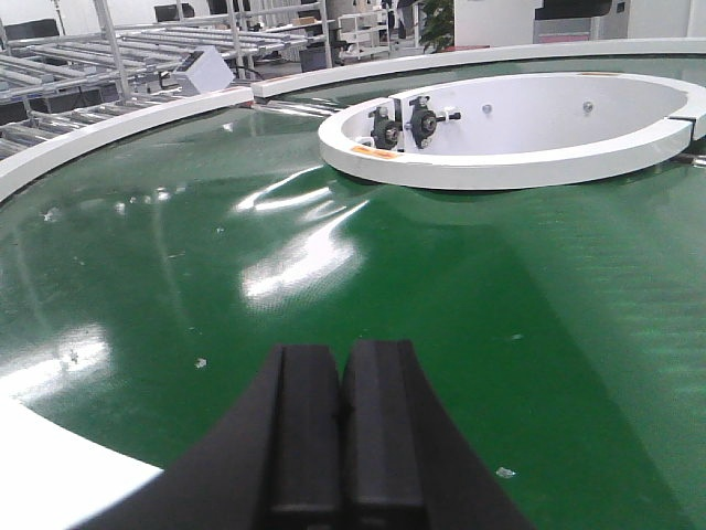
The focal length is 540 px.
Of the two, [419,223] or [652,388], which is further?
[419,223]

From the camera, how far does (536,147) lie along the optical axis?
3.703ft

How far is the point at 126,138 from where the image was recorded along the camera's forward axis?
1171mm

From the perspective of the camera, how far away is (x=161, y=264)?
1.848 feet

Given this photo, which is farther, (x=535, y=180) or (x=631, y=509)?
(x=535, y=180)

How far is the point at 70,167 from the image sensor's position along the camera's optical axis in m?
0.99

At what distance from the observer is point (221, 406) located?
35.1cm

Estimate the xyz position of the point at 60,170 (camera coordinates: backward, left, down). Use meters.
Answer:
(-0.968, 0.500, -0.123)

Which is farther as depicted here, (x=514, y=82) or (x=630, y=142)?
(x=514, y=82)

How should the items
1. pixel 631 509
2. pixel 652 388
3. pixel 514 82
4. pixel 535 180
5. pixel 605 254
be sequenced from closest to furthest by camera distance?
pixel 631 509
pixel 652 388
pixel 605 254
pixel 535 180
pixel 514 82

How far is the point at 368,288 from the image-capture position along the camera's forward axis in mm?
469

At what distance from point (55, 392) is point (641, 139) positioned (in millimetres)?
652

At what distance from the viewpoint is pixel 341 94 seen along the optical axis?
139.2 cm

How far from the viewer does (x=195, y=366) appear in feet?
1.30

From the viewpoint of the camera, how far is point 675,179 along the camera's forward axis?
24.29 inches

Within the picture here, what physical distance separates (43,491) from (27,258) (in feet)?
1.43

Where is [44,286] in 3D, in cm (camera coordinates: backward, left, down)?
(-54.4, 29.7, 4.6)

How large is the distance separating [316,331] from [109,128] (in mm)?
901

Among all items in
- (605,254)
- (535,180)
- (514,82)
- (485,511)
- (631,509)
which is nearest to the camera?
(485,511)

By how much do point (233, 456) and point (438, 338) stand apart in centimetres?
32.4

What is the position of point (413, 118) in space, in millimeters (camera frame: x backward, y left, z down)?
(-1089, -140, -243)

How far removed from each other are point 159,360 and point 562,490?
0.924ft

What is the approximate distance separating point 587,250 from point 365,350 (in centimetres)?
43.8
